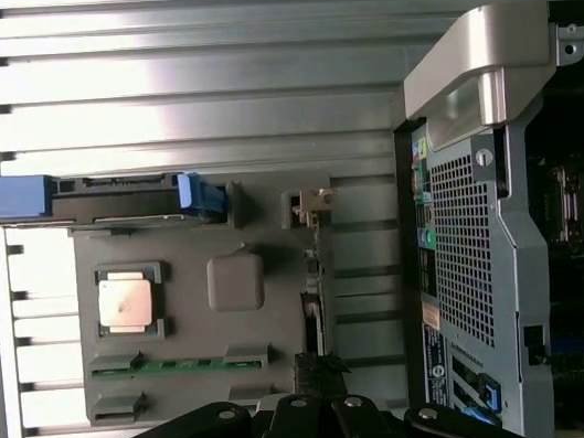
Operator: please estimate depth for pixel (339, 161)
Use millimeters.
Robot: Looks like 377 mm.
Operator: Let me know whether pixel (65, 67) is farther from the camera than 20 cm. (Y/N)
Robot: Y
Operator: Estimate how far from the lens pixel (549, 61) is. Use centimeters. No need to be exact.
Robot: 21 cm, roughly.
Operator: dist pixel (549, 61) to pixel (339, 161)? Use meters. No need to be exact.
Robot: 0.19 m or so.
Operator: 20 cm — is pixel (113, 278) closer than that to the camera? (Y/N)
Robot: N
